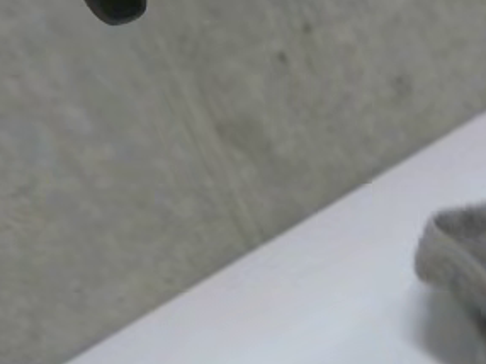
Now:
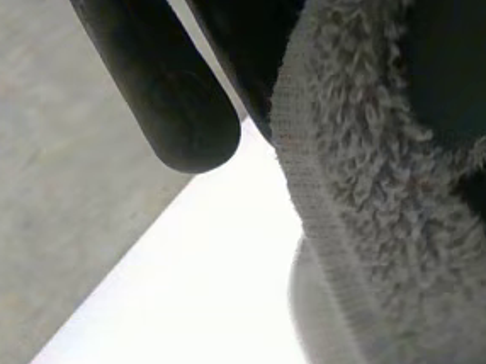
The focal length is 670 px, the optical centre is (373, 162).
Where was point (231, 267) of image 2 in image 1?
out of view
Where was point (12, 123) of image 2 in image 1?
[17, 139]
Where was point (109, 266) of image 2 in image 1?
[61, 358]
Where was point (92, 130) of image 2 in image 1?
[110, 179]
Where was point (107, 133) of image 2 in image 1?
[126, 189]
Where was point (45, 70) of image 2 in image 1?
[82, 90]
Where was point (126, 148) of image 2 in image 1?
[141, 215]
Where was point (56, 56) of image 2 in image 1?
[103, 79]
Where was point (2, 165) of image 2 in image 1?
out of view
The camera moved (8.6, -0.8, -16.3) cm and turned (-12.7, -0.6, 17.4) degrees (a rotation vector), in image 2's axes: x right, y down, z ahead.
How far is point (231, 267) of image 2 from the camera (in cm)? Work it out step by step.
Same point in image 1: out of view, so can't triangulate
Depth ≈ 57.7 cm
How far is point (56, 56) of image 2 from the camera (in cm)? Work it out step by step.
Same point in image 1: (103, 79)
Lens distortion: small
Without the rotation = (103, 79) rotated by (12.7, 0.6, -17.4) degrees = (65, 14)
Shift in y = 14 - 56 = -42 px
Pixels from centre = 14 - 162 = -148 px
Depth = (focal length * move down - pixels from centre * move ahead) / shift = (670 * (-0.8) - (-148) * (-16.3)) / (-42) = (-536 - 2412.4) / (-42) = -2948.4 / (-42) = 70.2 cm
